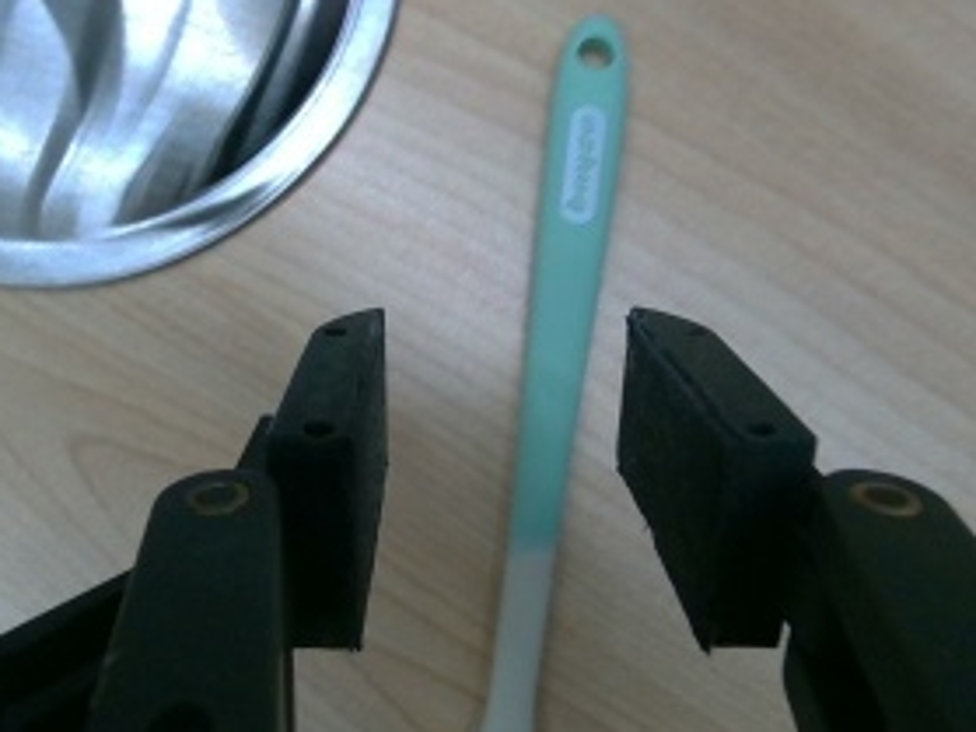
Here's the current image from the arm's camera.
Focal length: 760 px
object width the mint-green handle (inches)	0.5
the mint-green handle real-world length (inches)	4.3
